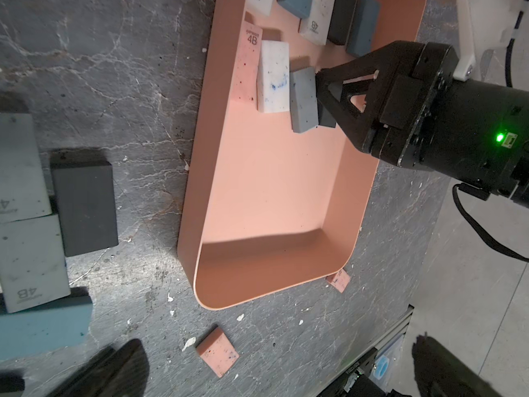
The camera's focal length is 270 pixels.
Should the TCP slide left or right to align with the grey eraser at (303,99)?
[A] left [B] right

B

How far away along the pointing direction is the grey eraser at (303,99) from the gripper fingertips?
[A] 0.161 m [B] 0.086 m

A

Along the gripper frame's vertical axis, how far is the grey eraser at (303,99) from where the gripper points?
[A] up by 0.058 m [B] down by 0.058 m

A

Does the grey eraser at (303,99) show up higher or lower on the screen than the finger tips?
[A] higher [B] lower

A

